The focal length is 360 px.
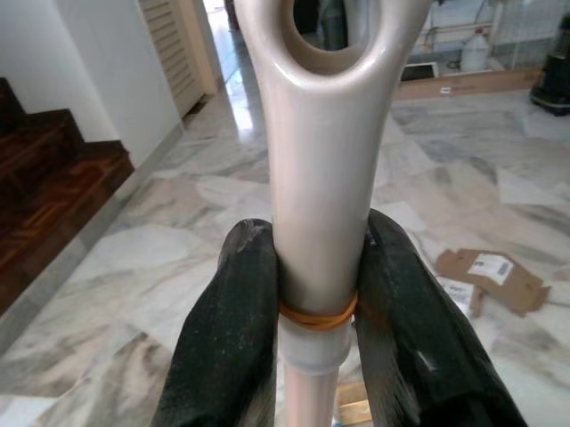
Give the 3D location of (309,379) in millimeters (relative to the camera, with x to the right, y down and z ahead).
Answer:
(7, 51, 112)

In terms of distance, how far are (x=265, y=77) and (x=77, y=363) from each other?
3.951ft

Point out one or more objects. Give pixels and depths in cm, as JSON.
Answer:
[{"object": "cream broom handle", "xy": [316, 178], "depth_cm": 6.6}]

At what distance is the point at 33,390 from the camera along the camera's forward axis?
3.206ft

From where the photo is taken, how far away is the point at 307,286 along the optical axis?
3.14 inches

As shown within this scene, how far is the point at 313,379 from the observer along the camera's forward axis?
11.2 cm

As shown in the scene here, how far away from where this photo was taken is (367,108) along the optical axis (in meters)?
0.06

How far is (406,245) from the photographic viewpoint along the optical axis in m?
0.08

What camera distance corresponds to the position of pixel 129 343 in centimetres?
104.3

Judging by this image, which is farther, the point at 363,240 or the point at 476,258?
the point at 476,258

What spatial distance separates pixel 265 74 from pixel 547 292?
3.786 ft

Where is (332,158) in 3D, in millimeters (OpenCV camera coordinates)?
(8, -10, 64)

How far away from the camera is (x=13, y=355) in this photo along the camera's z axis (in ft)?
3.54

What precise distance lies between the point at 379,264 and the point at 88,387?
1.13 m

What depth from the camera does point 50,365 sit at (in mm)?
1031

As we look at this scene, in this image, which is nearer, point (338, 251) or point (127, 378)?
point (338, 251)

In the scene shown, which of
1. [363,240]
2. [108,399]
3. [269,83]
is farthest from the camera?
[108,399]
